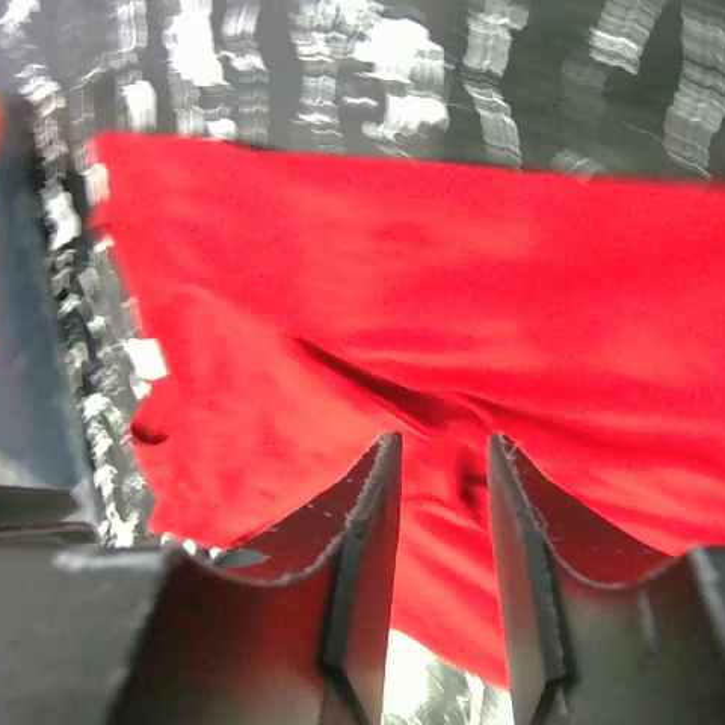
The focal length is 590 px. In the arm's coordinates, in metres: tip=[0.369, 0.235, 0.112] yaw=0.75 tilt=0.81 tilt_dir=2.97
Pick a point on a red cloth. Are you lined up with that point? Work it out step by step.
Red cloth: pixel (704, 355)
Where the gripper would land if it went straight down: (577, 366)
Error right in the picture ≈ 0.045 m
Error up in the picture ≈ 0.010 m
Picture right, in the arm's axes = (cos(yaw), sin(yaw)) = (cos(0.75), sin(0.75)) = (0.732, 0.682)
Picture up, in the arm's axes = (-sin(yaw), cos(yaw)) = (-0.682, 0.732)
Move = error right × picture right + error up × picture up = 0.045 × (0.732, 0.682) + 0.010 × (-0.682, 0.732) = (0.026, 0.038) m
Goal = tip + move = (0.369, 0.235) + (0.026, 0.038) = (0.395, 0.273) m
Distance to move = √(0.026² + 0.038²) = 0.046 m
Lined up (within 0.02 m)? 0.046 ≥ 0.02, so no
